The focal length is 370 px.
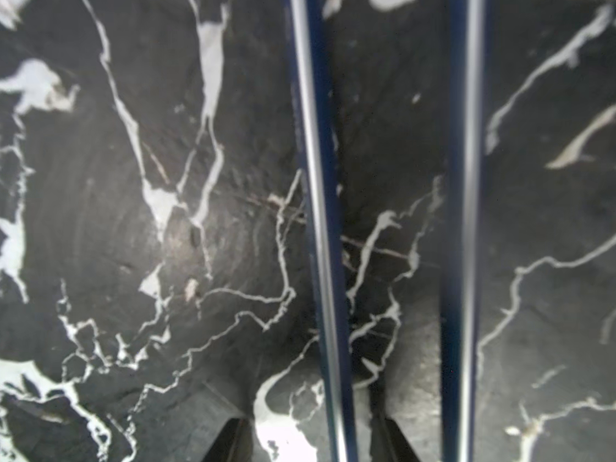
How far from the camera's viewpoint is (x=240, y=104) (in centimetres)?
7.6

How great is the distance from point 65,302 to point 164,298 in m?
0.027

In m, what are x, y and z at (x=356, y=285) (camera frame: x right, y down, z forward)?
(0.011, 0.012, 0.086)

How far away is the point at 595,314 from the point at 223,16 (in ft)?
0.328

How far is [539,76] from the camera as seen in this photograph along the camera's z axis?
69 mm

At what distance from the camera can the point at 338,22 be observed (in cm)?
6.9

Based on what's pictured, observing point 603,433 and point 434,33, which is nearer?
point 434,33

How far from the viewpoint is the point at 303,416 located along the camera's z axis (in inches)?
3.93

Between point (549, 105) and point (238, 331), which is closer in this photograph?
point (549, 105)

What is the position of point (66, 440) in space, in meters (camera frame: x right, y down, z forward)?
(-0.072, 0.059, 0.112)

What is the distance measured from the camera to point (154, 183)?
83 mm

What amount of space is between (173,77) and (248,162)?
0.071ft

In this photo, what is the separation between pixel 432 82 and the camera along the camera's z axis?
71 mm

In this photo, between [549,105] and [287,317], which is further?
[287,317]

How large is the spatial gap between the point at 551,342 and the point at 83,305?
0.116 metres

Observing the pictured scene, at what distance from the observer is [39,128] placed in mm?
82

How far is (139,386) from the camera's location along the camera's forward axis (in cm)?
10.3

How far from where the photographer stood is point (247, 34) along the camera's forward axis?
72 millimetres

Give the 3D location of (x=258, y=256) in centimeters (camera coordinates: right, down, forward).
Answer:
(-1.2, 0.6, 8.6)

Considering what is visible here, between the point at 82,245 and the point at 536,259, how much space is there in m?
0.105

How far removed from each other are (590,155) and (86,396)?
0.448ft
